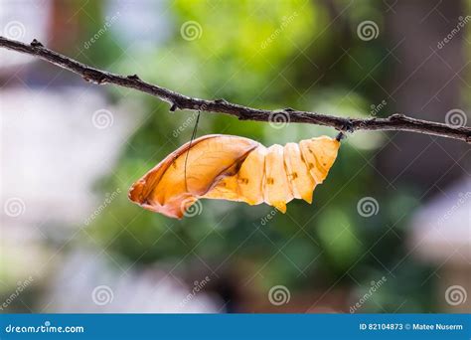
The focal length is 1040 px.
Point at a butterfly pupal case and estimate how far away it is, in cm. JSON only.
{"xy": [235, 174], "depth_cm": 15.6}
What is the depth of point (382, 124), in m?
0.143
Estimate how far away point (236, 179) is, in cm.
15.6
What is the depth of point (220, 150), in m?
0.156
